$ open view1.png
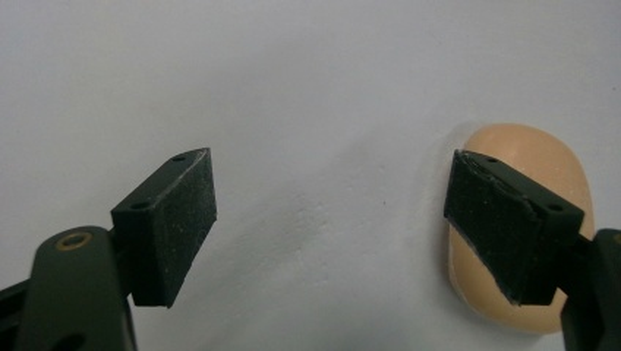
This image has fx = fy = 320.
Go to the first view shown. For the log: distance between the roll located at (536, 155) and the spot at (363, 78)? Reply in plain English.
Looks like 0.093 m.
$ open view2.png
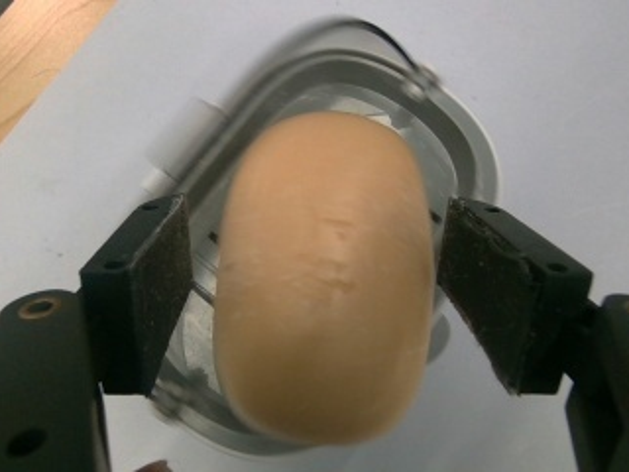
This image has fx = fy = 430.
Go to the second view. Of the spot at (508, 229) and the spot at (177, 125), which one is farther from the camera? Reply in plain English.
The spot at (177, 125) lies farther out.
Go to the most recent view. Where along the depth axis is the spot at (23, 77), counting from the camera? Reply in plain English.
About 0.203 m from the camera.
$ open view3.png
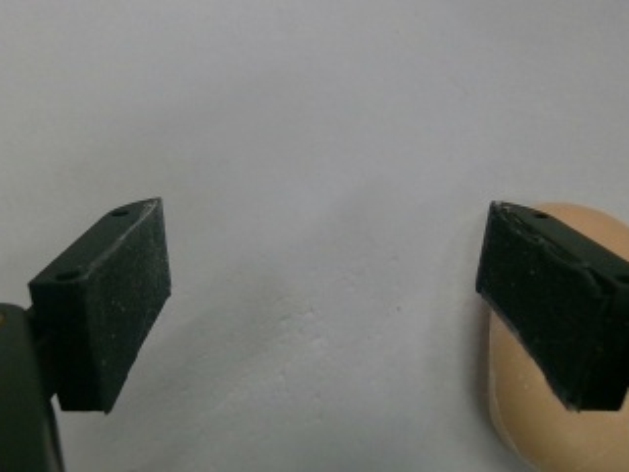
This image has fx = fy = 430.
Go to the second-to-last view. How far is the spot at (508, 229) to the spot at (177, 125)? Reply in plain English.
Approximately 0.141 m.
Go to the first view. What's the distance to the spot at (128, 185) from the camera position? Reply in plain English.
It's about 0.149 m away.
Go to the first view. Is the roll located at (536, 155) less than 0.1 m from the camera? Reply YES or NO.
NO
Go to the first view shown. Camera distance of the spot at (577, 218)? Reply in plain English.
Somewhere near 0.068 m.
